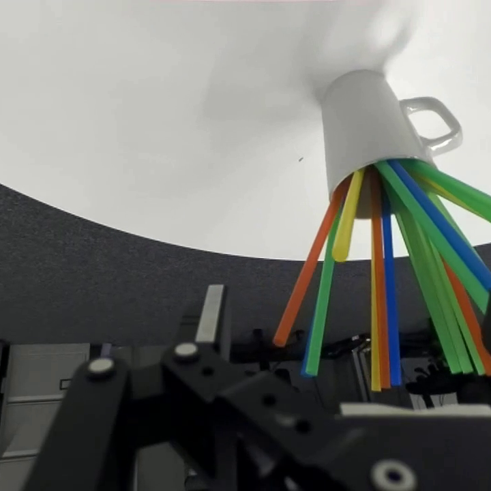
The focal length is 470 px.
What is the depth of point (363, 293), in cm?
288.3
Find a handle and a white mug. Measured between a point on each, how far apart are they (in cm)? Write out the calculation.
Handle: at (443, 144), depth ≈ 36.9 cm
White mug: at (370, 135), depth ≈ 35.8 cm
Gap across the image ≈ 6.1 cm
Depth gap = 36.9 − 35.8 = 1.1 cm
Straight-line distance = √(gap across the image² + depth gap²) = √(6.1² + 1.1²) = 6.2 cm
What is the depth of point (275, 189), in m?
0.55
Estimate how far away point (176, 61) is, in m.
0.37
